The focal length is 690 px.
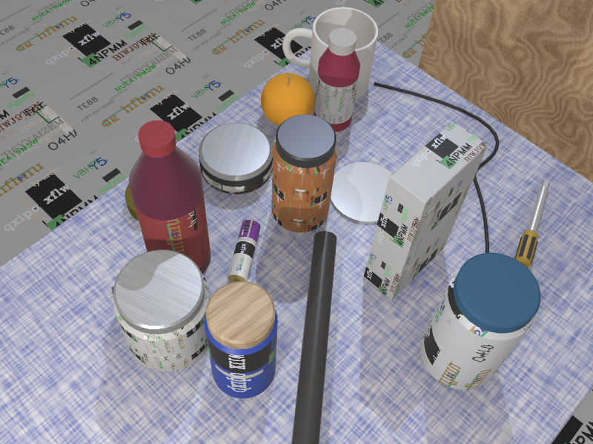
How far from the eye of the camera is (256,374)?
2.007 feet

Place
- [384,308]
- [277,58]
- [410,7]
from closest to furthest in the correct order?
[384,308], [277,58], [410,7]

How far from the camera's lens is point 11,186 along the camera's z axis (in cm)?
154.0

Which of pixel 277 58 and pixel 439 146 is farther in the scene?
pixel 277 58

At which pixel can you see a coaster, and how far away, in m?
[359,191], 0.797 m

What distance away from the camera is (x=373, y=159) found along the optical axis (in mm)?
828

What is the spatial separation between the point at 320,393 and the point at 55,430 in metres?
0.25

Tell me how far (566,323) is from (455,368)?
0.533 ft

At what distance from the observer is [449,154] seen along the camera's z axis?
1.981 feet

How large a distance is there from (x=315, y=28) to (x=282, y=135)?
8.46 inches

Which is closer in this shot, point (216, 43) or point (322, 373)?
point (322, 373)

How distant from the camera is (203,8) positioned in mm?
1891

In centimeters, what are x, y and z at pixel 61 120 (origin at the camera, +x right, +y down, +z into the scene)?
(-56.2, -24.4, 165.1)

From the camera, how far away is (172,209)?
611 mm

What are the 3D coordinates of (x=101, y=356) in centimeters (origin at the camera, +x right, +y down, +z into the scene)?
(-19.2, 13.2, 67.8)

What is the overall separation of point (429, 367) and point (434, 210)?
16.3 centimetres

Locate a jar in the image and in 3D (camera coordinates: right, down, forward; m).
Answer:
(303,172), at (0.007, -0.048, 0.671)

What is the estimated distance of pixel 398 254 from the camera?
65.7 centimetres

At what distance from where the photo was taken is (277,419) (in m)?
0.65
